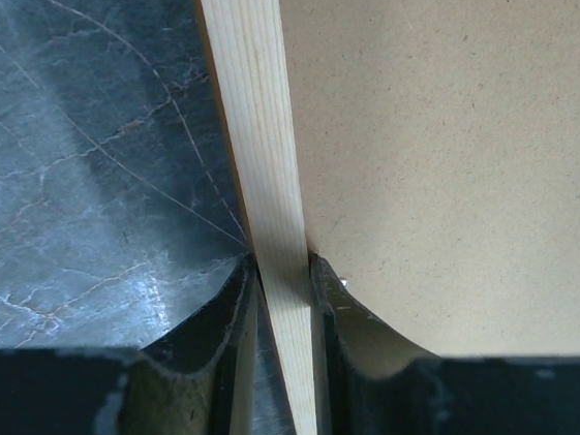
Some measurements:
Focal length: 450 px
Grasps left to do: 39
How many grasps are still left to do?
39 grasps
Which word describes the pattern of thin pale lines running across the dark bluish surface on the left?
Veined
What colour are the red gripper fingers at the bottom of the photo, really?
Black
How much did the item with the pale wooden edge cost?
The photo can't tell us what it cost.
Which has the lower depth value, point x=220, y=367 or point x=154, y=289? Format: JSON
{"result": "point x=220, y=367"}
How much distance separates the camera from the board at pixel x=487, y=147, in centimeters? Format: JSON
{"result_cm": 14.7}
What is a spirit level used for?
It is used to check whether a surface is level or upright.
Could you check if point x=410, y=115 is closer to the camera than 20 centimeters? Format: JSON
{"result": true}
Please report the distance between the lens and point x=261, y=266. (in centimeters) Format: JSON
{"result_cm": 14.4}
